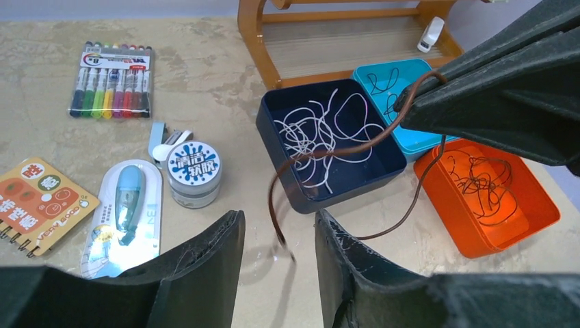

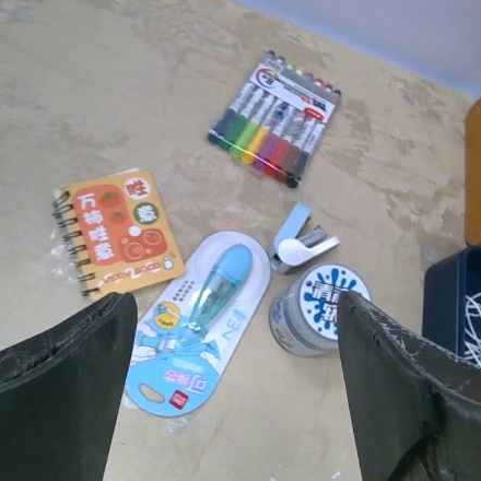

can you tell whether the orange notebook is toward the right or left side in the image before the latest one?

left

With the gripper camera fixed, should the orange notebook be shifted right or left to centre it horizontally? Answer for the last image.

right

